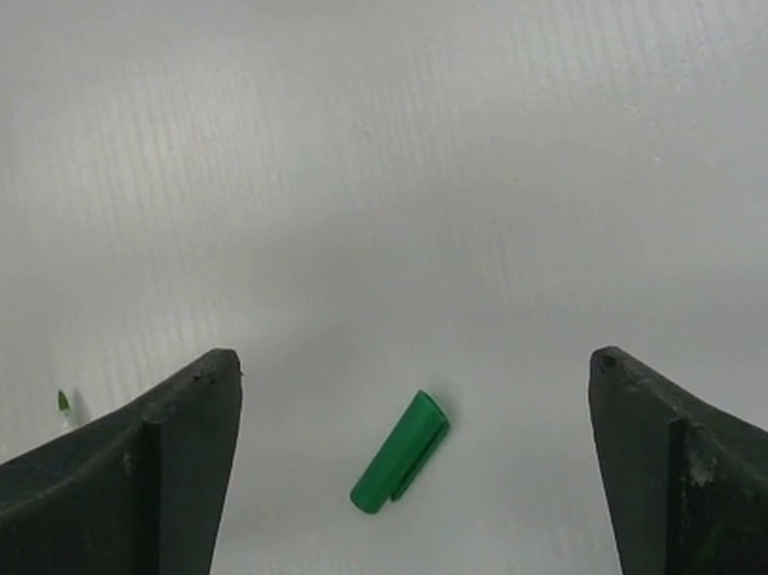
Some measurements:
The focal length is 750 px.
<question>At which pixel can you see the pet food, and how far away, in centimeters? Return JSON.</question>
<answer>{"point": null, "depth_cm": null}</answer>
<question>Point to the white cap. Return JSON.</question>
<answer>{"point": null}</answer>
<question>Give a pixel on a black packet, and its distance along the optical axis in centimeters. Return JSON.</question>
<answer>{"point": null, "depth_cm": null}</answer>
<question>Point to a green cap, then give the depth in centimeters. Return JSON.</question>
<answer>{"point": [398, 451], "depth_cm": 23.2}</answer>
